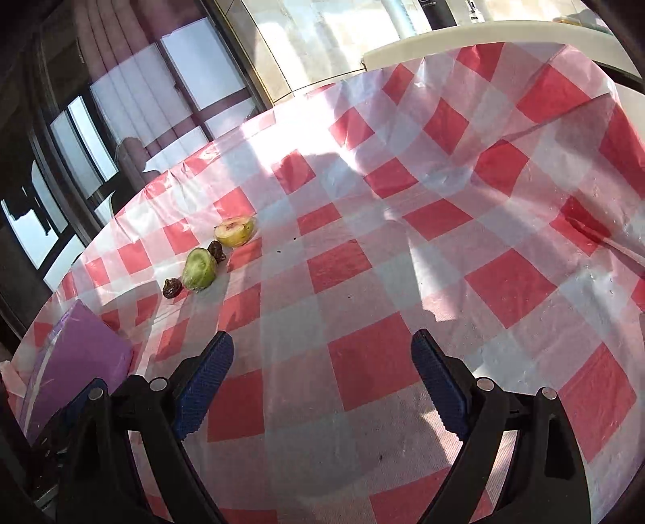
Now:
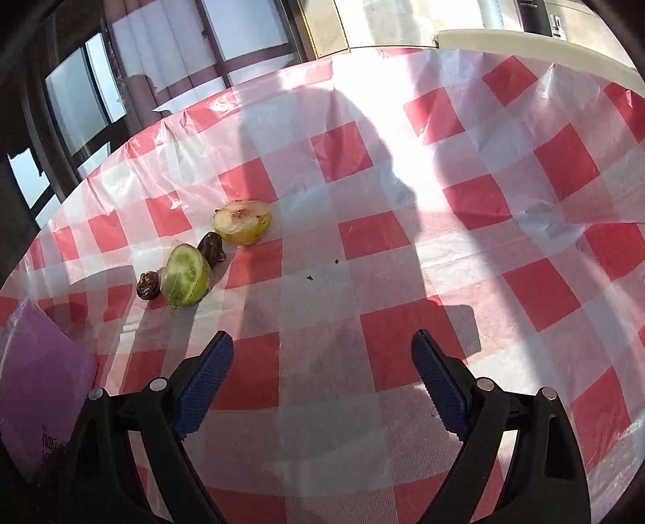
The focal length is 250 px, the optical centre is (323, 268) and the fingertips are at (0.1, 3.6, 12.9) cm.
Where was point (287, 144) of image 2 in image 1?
[255, 174]
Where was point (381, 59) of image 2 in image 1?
[306, 100]
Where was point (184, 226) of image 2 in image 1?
[193, 243]
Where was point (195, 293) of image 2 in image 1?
[207, 276]
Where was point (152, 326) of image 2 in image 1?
[178, 311]
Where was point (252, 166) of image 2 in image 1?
[235, 193]
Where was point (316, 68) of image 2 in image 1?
[265, 117]
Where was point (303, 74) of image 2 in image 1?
[257, 124]
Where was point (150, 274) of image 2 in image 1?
[172, 279]
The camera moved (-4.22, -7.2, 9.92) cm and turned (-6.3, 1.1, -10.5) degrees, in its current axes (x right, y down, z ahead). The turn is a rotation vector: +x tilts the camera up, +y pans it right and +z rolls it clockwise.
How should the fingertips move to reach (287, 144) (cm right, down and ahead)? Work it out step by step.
Match in image 1: (255, 174)
Lens distortion: too large to triangulate
Depth by eye ≈ 23.8 cm
Right of the camera ≈ -3.9 cm
Down from the camera ≈ -13.0 cm
From the fingertips = (right, down, depth) - fingertips = (-3.9, -13.0, 23.8) - (0.1, 3.6, 12.9) = (-4.0, -16.6, 10.9) cm
Would the fingertips close on that exact spot? no
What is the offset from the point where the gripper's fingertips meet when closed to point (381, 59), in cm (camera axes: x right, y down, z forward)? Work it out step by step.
Match in image 1: (306, 100)
Lens distortion: too large to triangulate
Depth by eye ≈ 18.7 cm
Right of the camera ≈ 6.0 cm
Down from the camera ≈ -21.8 cm
From the fingertips = (right, down, depth) - fingertips = (6.0, -21.8, 18.7) - (0.1, 3.6, 12.9) = (5.9, -25.4, 5.8) cm
Would the fingertips close on that exact spot? no
